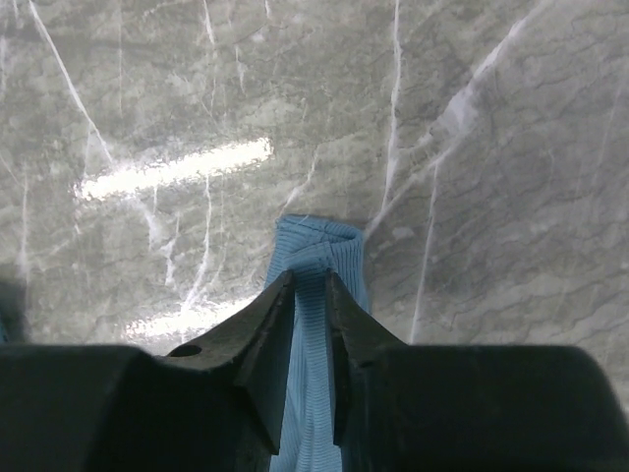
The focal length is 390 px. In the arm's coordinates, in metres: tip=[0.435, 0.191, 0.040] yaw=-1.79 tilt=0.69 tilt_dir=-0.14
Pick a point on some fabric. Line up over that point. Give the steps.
Fabric: pixel (313, 245)
Going straight down, the gripper lands at: (311, 273)
Offset right in the picture ~ 0.001 m
Offset up in the picture ~ 0.010 m
Picture right, in the arm's axes = (cos(yaw), sin(yaw)) = (cos(-1.79), sin(-1.79)) = (-0.217, -0.976)
Picture up, in the arm's axes = (-sin(yaw), cos(yaw)) = (0.976, -0.217)
Move = offset right * picture right + offset up * picture up = 0.001 * (-0.217, -0.976) + 0.010 * (0.976, -0.217) = (0.010, -0.003) m
Goal = tip + move = (0.435, 0.191) + (0.010, -0.003) = (0.445, 0.188) m
Distance to move = sqrt(0.010**2 + (-0.003)**2) = 0.010 m
Lined up before moving (within 0.02 m)? 0.010 < 0.02, so yes
